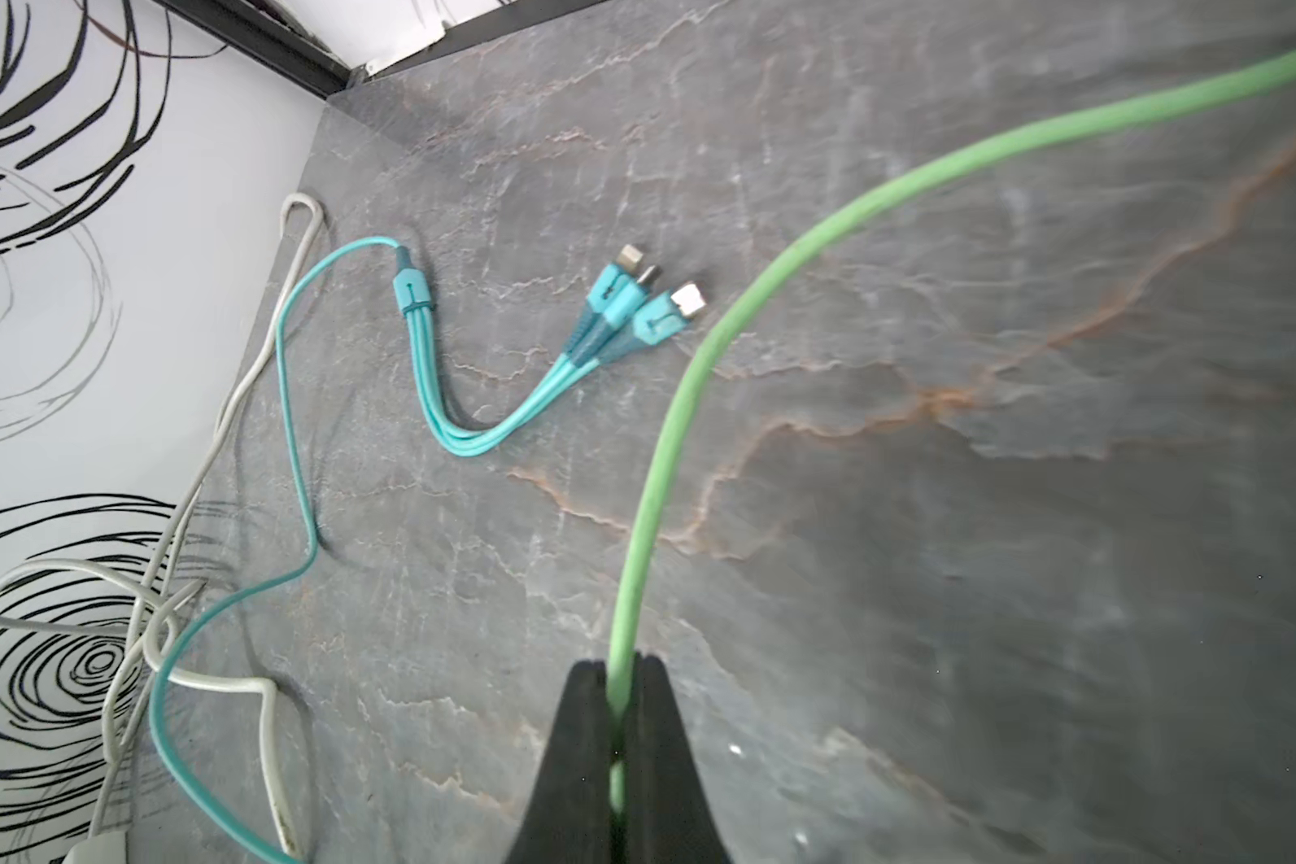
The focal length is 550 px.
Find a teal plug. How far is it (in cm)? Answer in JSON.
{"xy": [665, 314], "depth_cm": 15.2}
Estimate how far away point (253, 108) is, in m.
0.486
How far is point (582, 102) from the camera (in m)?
0.216
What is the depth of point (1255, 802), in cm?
7.4
